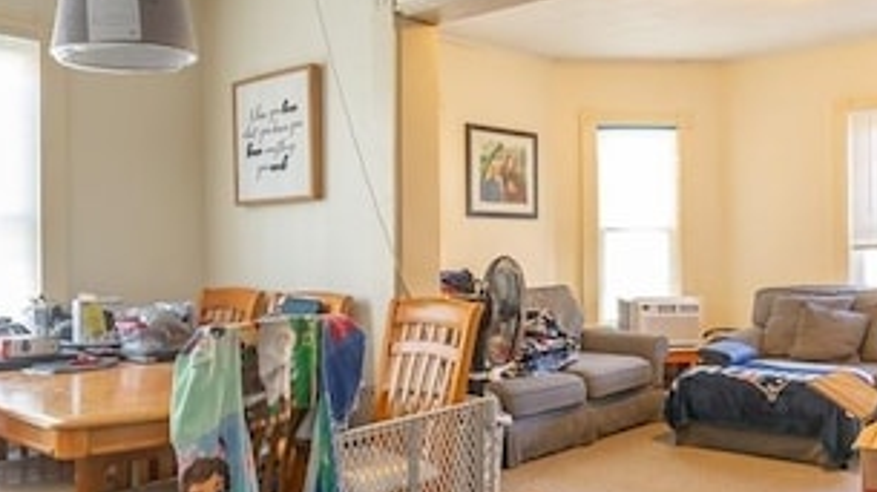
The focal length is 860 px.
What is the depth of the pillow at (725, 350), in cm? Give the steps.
Endpoints: (699, 353), (759, 353)
Actual size ≈ 36.9 cm
Size in the image = 759 - 699 = 60 px
Depth = focal length × actual size / size in the image = 860 × 36.9 / 60 = 528.9 cm
